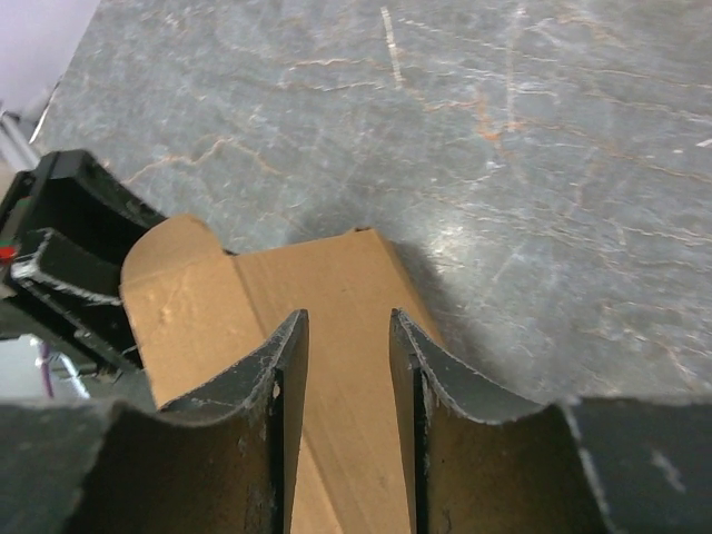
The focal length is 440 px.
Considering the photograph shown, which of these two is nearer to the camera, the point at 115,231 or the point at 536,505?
the point at 536,505

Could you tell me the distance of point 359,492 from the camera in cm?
18.3

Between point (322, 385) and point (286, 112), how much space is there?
0.248 meters

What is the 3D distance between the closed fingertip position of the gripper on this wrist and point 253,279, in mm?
77

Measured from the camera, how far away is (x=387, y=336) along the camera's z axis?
23.0 centimetres

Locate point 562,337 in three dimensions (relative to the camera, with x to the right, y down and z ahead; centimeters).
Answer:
(12.3, 4.1, 25.6)

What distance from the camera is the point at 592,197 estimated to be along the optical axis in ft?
0.838

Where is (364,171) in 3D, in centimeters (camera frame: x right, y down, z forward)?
(0.8, -7.1, 32.5)

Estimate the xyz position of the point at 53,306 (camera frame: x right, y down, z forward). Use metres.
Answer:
(-0.129, 0.017, 0.185)

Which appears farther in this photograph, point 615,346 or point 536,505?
point 615,346

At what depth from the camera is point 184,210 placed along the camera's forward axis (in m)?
0.406

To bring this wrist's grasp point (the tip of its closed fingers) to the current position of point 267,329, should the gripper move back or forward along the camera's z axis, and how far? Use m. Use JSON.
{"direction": "forward", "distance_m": 0.049}

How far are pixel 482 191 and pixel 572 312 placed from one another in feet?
0.304

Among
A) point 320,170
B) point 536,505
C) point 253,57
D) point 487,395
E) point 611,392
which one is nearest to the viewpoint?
point 536,505

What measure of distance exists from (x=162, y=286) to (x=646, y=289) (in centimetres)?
25.3

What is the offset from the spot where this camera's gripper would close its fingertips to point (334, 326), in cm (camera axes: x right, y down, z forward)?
(-0.8, 1.1, 6.9)

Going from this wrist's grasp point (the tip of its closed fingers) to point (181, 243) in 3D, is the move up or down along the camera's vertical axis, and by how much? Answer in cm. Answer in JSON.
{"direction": "up", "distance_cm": 3.0}

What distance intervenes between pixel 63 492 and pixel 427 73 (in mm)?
325

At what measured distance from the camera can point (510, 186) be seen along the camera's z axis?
0.908ft

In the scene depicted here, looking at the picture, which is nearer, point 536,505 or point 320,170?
point 536,505

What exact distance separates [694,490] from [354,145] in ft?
1.048

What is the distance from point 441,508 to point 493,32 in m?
0.303

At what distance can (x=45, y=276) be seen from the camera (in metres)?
0.170

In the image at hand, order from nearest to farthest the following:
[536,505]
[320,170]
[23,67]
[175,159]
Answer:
[536,505] < [320,170] < [175,159] < [23,67]

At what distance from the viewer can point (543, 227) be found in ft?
0.873

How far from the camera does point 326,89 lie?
0.345m

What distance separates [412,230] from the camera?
0.304m
